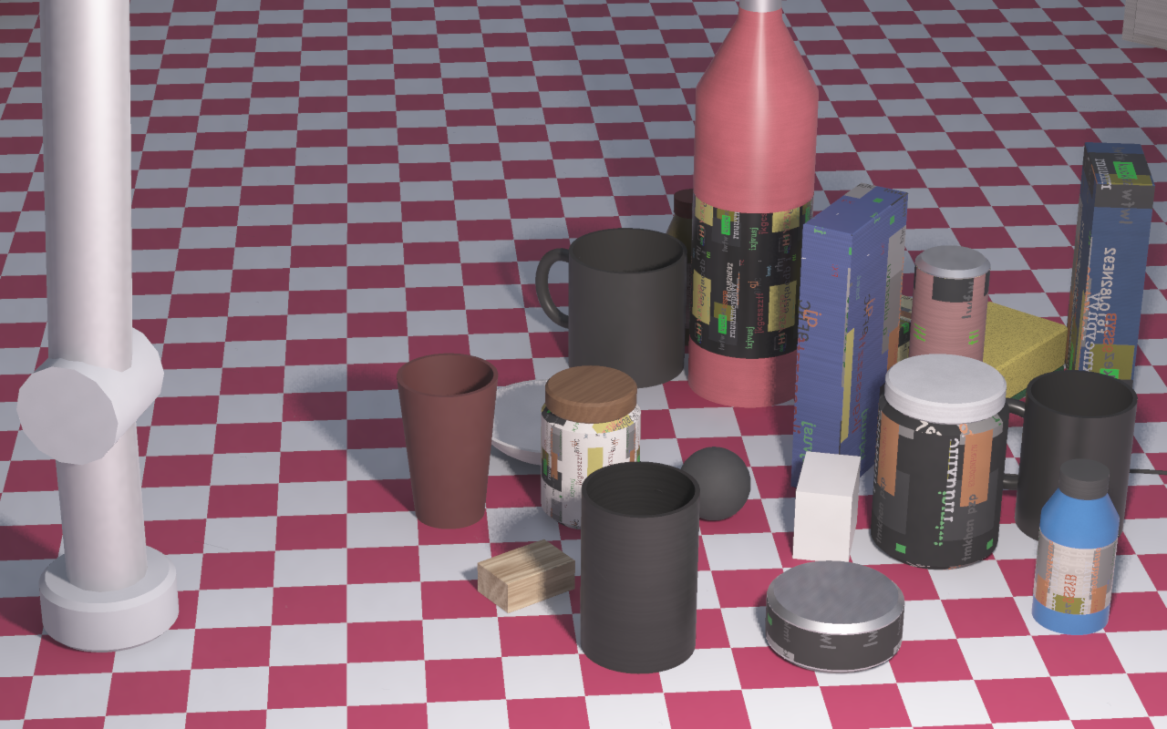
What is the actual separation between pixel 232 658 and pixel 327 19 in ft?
4.202

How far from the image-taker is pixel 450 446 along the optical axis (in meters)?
1.649

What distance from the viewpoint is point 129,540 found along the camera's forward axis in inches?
60.34

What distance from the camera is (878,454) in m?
1.634

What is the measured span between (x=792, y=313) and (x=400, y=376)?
1.078 ft

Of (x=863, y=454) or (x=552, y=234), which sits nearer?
(x=863, y=454)

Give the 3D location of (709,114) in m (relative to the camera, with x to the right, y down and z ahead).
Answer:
(0.089, -0.177, 1.771)

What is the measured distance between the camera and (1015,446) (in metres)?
1.797

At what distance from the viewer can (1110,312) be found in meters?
1.823

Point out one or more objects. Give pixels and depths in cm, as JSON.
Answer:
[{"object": "cup", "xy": [448, 436], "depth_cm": 164.5}, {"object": "box", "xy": [848, 323], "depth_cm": 166.7}]

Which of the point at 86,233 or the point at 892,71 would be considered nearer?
the point at 86,233

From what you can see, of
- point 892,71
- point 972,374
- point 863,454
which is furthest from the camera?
point 892,71

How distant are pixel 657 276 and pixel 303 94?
2.422ft

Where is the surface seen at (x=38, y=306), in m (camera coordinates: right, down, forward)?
(-0.438, -0.047, 2.008)

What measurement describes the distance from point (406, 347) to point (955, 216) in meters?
0.541

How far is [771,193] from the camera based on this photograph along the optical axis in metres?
1.779

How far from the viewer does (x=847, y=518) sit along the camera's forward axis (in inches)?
64.17

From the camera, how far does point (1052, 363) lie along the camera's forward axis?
1888mm
